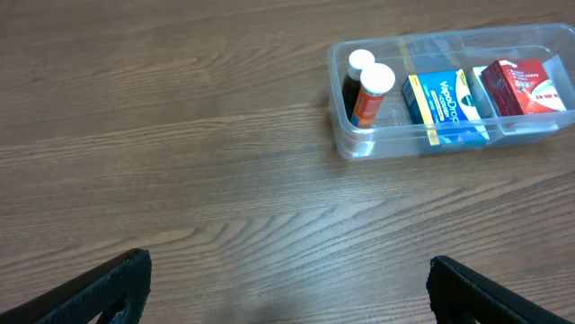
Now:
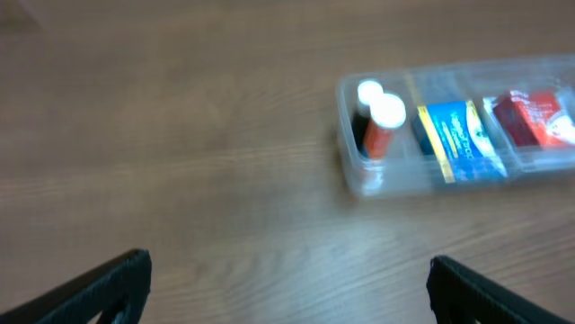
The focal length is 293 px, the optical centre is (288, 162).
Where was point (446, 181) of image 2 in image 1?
[431, 143]
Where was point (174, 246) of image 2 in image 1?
[170, 205]
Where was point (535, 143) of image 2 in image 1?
[519, 112]
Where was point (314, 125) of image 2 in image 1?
[305, 87]
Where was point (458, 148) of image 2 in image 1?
[445, 111]
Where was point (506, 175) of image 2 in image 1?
[488, 137]
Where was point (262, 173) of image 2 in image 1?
[254, 135]
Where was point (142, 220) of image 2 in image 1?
[137, 182]
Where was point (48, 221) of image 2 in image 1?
[43, 183]
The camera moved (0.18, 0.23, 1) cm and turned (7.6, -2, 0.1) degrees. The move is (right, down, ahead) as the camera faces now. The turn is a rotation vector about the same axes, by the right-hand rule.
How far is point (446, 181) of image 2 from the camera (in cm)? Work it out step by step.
In image 1: (431, 143)
Lens distortion: small
Corrected for the turn = (431, 143) rotated by (-7.6, 2, -0.1) degrees = (444, 182)
Parallax in x = 444 - 446 = -2 px, too small to triangulate
Estimated depth: about 35.8 cm
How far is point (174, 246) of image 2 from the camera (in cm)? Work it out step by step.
In image 1: (170, 205)
Lens distortion: small
Corrected for the turn = (170, 205) rotated by (-7.6, 2, -0.1) degrees = (179, 245)
Parallax in x = 179 - 174 = 5 px, too small to triangulate
Estimated depth: about 36.9 cm
